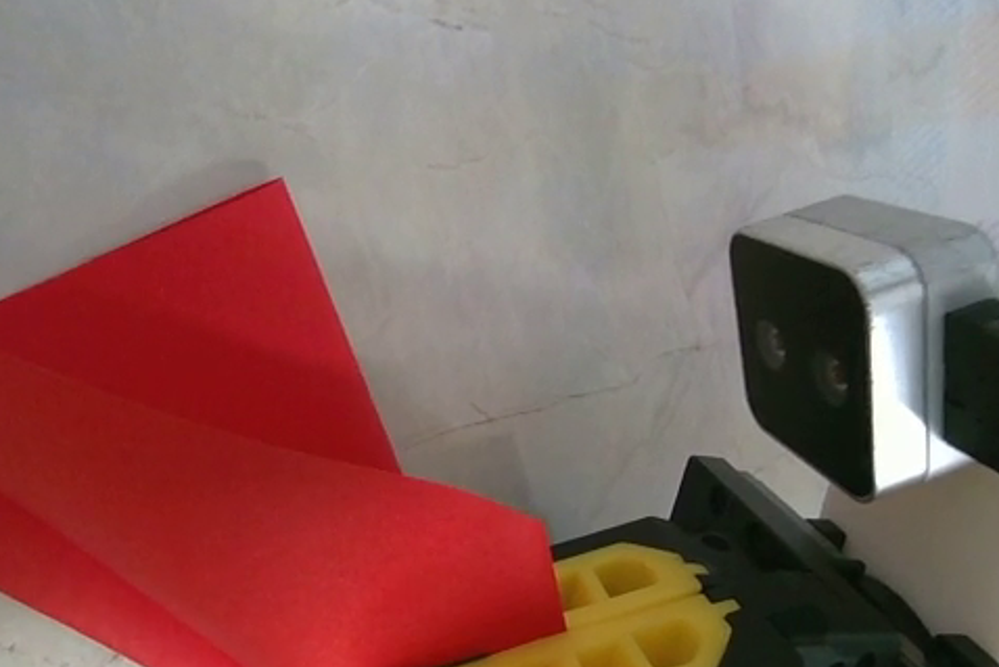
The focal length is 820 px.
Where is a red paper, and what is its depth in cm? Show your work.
Pixel: (279, 580)
Edges: (103, 641), (306, 250)
Apparent size = sqrt((306 - 103)^2 + (641 - 250)^2) = 441 px
Physical size: about 7.0 cm
Distance from the camera = focal length * physical size / apparent size = 820 * 7.0 / 441 = 13.0 cm
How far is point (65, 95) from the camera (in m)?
0.11
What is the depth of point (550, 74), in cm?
18.6
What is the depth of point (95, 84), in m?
0.11
